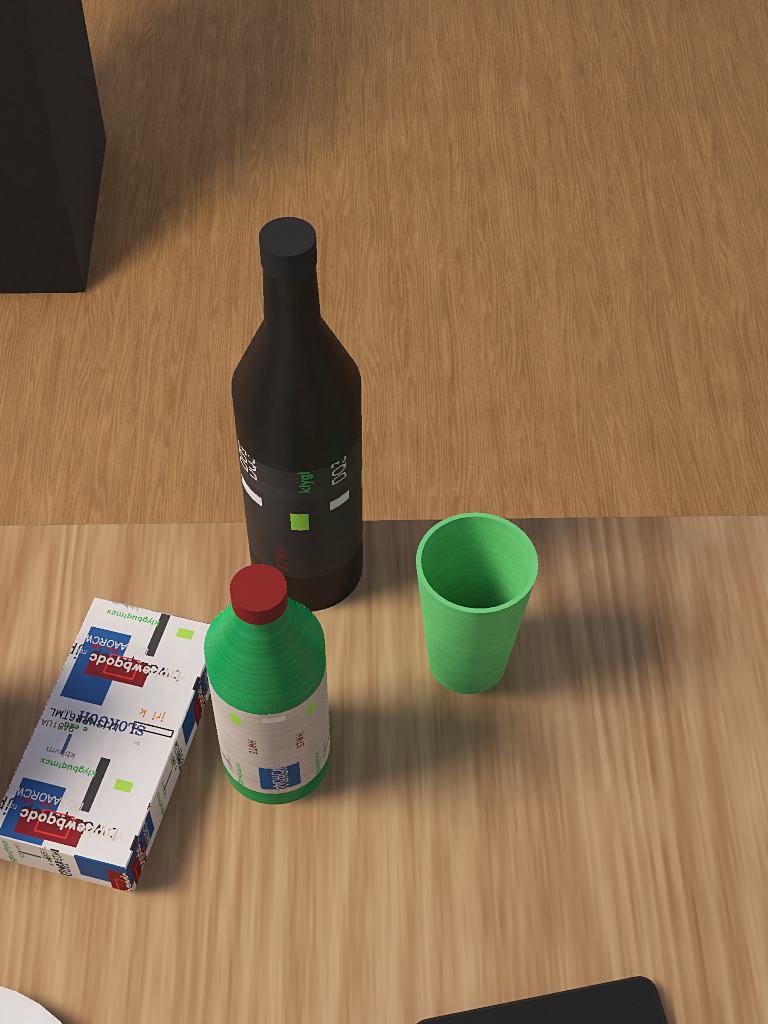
From the viewpoint of this photo, the box at pixel [108, 747] is 0.90m away.
From the viewpoint of this photo, the bottle at pixel [300, 430] is 0.85m away.
From the viewpoint of this photo, the cup at pixel [476, 579] is 0.95m away.
From the viewpoint of this photo, the spot at pixel [644, 335] is 2.06m away.
From the viewpoint of this photo, the spot at pixel [153, 169] is 2.26m away.
From the viewpoint of this photo, the spot at pixel [91, 632] is 0.94m away.
Taking the spot at pixel [324, 793] as the reference, the spot at pixel [556, 88] is farther away by 1.46m.
